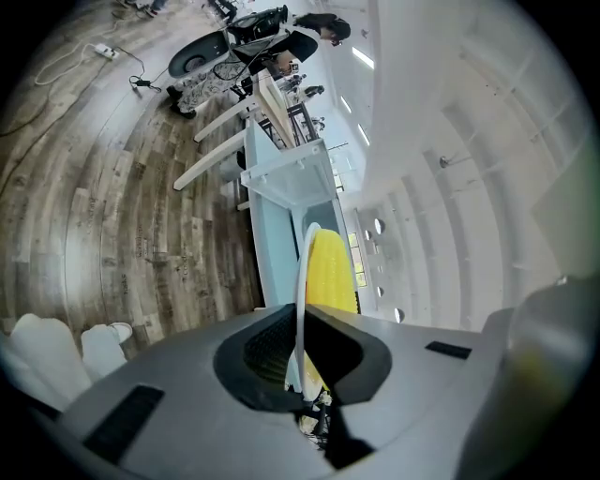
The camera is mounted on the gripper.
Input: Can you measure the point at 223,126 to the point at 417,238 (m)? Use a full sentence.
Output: Between the point at 223,126 and the point at 417,238, the distance is 5.85 m.
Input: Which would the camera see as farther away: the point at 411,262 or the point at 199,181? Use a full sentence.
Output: Looking at the point at 411,262 and the point at 199,181, the one further back is the point at 411,262.
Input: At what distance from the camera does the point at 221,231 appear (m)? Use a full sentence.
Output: Measured from the camera, the point at 221,231 is 1.17 m away.
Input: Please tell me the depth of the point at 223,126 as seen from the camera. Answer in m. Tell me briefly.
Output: The depth of the point at 223,126 is 1.36 m.
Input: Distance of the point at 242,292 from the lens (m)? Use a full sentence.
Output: The distance between the lens and the point at 242,292 is 1.23 m.
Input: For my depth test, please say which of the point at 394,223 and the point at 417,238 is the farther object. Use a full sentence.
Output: From the camera's viewpoint, the farther of the point at 394,223 and the point at 417,238 is the point at 394,223.
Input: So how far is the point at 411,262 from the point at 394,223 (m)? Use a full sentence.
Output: The straight-line distance between the point at 411,262 and the point at 394,223 is 1.76 m.
